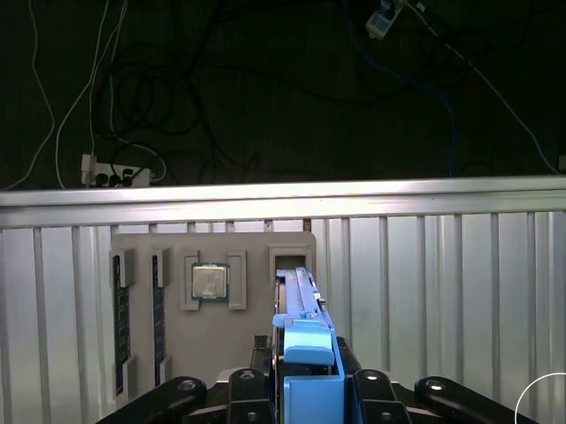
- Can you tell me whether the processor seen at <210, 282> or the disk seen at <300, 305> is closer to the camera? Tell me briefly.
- Looks like the disk.
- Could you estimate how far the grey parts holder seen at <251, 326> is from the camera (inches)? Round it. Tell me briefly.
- Depth: 14 inches.
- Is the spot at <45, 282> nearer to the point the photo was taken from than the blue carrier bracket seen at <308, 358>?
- No
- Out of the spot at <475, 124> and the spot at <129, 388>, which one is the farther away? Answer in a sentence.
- That would be the spot at <475, 124>.
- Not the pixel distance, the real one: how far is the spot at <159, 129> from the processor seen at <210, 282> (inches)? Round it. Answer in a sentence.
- I'd say 39 inches.
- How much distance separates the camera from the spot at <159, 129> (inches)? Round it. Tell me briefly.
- Roughly 47 inches.
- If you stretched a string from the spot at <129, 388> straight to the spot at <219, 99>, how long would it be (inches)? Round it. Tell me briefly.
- Roughly 40 inches in a straight line.
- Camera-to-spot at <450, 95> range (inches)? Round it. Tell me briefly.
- Approximately 47 inches.
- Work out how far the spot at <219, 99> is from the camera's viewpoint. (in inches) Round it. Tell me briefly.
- Close to 47 inches.
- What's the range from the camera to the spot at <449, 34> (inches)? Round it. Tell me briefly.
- Approximately 47 inches.
